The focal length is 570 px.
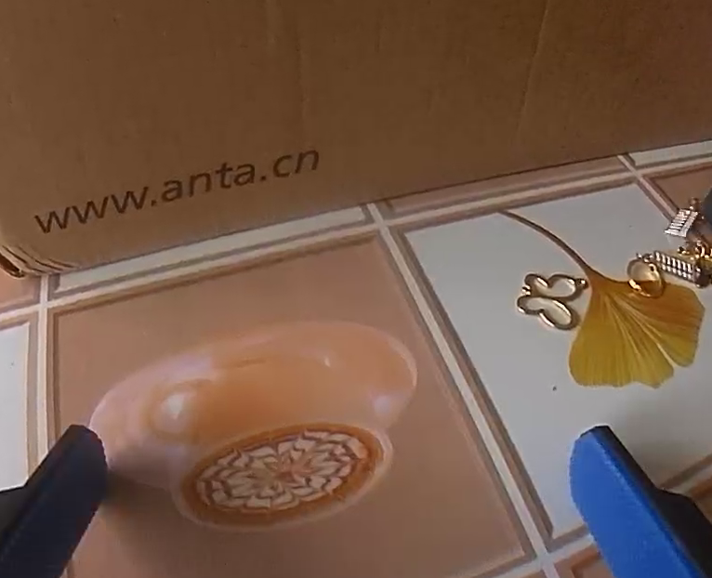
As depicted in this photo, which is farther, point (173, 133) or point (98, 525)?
point (173, 133)

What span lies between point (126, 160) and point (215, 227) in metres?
0.033

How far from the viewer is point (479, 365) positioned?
0.426 ft

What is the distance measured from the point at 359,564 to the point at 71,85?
0.372 ft

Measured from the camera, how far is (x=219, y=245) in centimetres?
15.2

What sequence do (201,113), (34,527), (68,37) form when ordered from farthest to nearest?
(201,113)
(68,37)
(34,527)

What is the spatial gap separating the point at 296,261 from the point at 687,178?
0.144 meters

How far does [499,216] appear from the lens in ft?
0.534

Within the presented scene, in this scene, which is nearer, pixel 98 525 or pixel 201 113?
pixel 98 525

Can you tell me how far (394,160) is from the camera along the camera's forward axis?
0.154 meters

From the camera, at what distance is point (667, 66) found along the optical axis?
158mm

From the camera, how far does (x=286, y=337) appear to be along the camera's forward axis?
134mm

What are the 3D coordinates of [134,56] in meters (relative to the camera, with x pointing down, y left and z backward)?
(-0.048, 0.046, -0.105)

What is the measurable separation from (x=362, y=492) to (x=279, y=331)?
0.146 ft

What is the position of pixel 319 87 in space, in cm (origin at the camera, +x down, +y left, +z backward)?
(-4.7, 0.8, -12.8)

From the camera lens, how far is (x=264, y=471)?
0.367ft

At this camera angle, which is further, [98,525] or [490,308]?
[490,308]

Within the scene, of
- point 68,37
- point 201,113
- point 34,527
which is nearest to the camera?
point 34,527

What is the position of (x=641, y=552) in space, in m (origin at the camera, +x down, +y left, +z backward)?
(0.043, -0.047, -0.077)

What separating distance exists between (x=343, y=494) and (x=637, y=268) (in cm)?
10.5

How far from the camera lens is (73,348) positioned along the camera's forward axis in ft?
0.425

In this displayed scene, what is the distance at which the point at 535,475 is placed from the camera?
11.2cm

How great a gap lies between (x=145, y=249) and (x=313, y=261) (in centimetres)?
4.6
